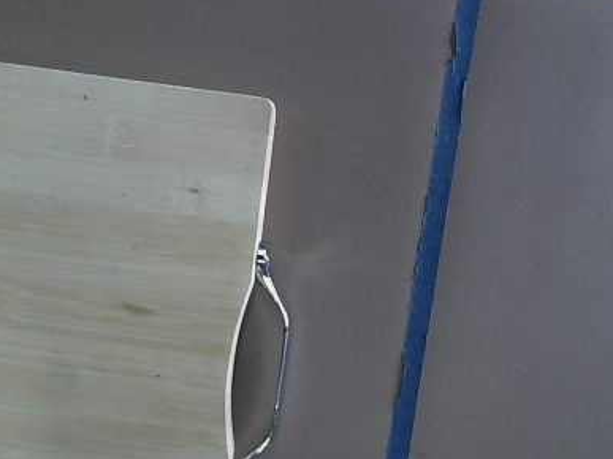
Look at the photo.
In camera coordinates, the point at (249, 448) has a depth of 0.342 metres.
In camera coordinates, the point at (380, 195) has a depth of 0.335 metres.
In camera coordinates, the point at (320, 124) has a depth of 0.335 metres.
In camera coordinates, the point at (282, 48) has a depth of 0.334 metres.
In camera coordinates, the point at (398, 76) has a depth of 0.333 metres.
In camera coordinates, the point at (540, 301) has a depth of 0.334 metres.
